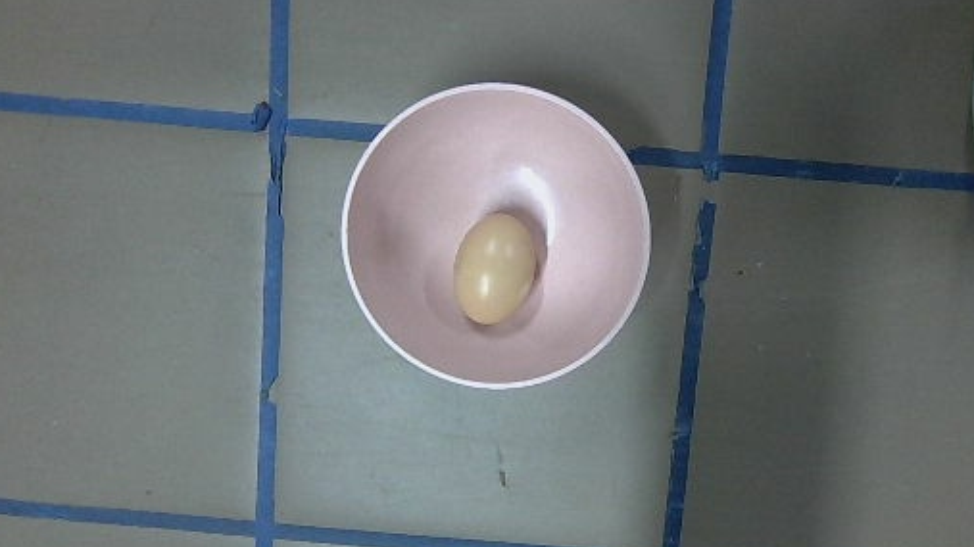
A gripper closing on the egg at pixel 496,260 needs an opening of about 4 centimeters.
Width-wise, the bowl at pixel 479,150 comes in at 15 centimeters.
Along the camera's viewing axis, the egg at pixel 496,260 is 46 centimeters out.
The segment joining the bowl at pixel 479,150 and the egg at pixel 496,260 has a length of 6 centimeters.
